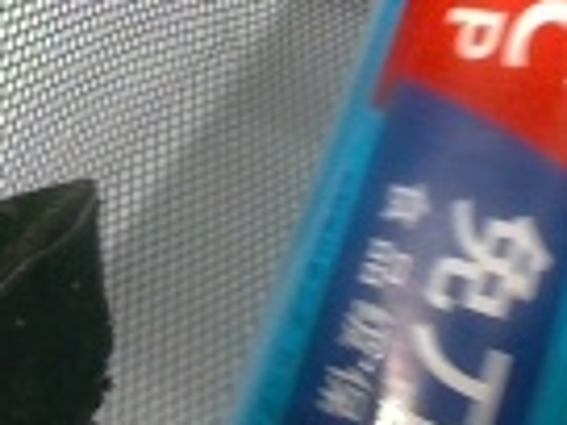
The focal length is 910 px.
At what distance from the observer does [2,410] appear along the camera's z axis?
0.243 feet

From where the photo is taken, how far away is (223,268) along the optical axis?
0.256m

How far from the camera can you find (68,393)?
0.275ft

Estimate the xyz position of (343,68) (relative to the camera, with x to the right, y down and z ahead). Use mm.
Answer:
(19, -45, 280)

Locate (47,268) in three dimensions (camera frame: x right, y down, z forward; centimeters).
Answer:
(-2.0, 0.5, 8.0)

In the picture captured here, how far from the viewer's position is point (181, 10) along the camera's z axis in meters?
0.296

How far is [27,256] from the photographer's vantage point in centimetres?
7.8

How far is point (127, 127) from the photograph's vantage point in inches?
11.14

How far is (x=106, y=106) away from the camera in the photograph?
11.28 inches

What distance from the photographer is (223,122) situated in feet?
0.915

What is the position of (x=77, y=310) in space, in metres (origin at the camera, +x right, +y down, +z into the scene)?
(-0.018, 0.009, 0.085)

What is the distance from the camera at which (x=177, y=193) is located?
0.887ft
